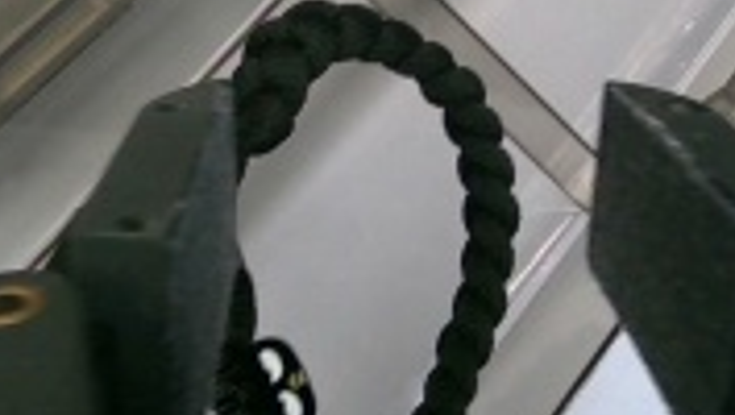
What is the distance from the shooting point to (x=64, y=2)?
0.649ft

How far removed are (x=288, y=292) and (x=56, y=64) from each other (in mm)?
73

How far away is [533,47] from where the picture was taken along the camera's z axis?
0.745 ft

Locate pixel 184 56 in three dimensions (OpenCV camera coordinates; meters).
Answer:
(-0.042, -0.035, 0.205)

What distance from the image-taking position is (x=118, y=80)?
0.658ft

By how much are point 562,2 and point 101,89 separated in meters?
0.118

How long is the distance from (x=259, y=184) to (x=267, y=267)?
0.019m

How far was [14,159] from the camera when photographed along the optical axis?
19.3cm

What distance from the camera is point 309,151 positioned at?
8.32 inches

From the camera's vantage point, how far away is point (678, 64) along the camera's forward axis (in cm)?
23.9

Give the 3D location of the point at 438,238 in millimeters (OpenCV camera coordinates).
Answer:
(17, 7, 217)

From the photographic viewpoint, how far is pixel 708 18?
0.243 m

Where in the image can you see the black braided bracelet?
(425,267)

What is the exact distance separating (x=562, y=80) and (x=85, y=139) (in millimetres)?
118

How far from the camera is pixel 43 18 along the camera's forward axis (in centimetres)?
19.6
